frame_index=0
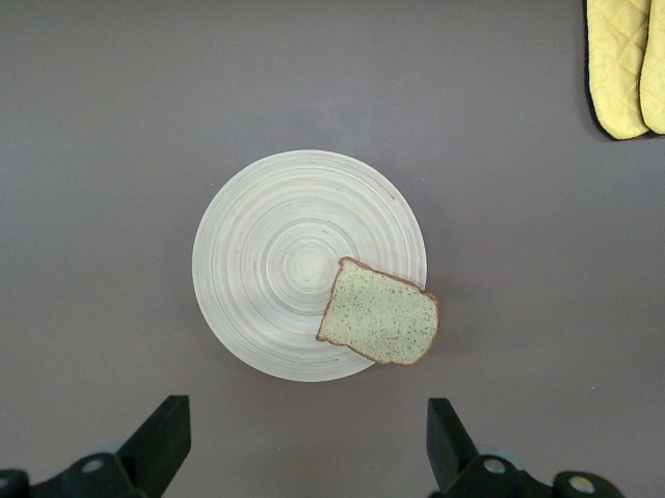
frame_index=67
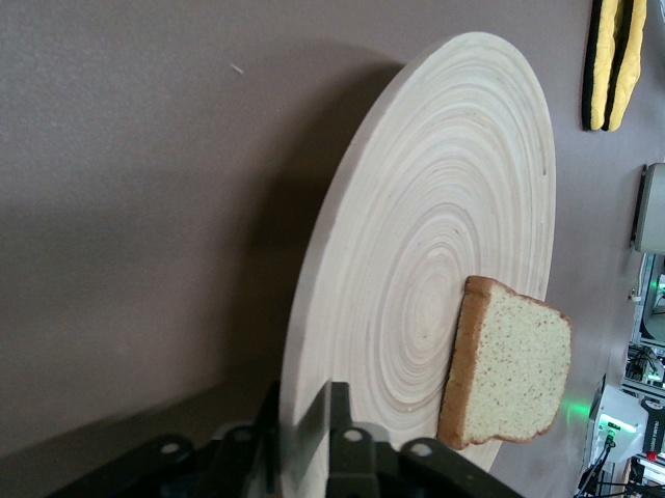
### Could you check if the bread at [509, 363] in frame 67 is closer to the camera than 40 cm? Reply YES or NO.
YES

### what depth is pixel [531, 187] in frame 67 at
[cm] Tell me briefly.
The depth is 29.8 cm.

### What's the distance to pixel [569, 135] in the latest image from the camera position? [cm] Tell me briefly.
Estimated at 48.4 cm.

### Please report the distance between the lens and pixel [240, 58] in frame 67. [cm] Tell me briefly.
Pixel [240, 58] in frame 67 sits about 14.3 cm away.

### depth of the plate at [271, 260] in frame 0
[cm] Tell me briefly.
54.1 cm from the camera.

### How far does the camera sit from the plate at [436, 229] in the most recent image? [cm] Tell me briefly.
Approximately 23.1 cm.

